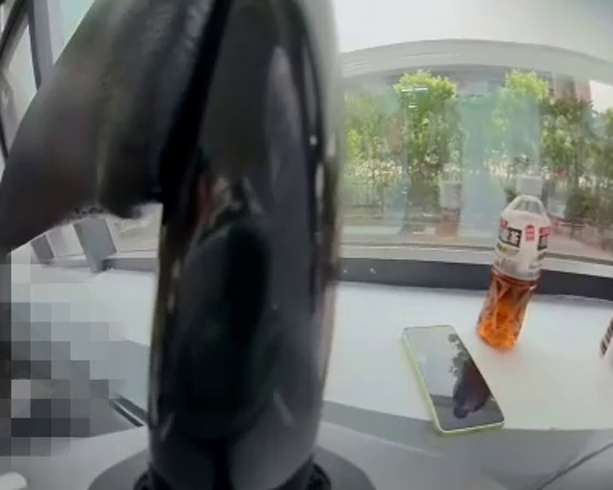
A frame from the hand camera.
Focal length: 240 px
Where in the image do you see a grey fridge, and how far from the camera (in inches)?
This photo doesn't show any grey fridge.
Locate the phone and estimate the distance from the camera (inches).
<452, 377>, 9.5 inches
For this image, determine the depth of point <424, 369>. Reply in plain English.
10.1 inches.
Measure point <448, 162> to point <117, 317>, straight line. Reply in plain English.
30.8 inches
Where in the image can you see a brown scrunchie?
I can't spot any brown scrunchie.
